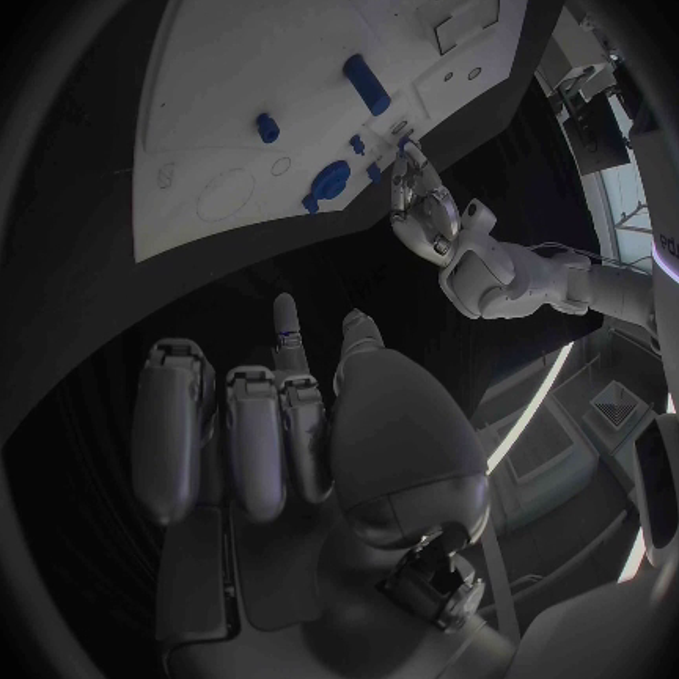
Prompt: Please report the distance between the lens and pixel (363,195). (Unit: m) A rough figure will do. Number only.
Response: 0.43

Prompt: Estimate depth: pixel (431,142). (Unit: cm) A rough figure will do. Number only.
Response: 33

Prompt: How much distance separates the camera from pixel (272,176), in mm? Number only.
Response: 194

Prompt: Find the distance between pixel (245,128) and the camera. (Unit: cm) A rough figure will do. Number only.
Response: 11

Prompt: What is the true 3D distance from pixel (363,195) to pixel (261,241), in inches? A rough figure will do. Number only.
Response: 10

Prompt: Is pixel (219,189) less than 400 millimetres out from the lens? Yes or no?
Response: Yes.

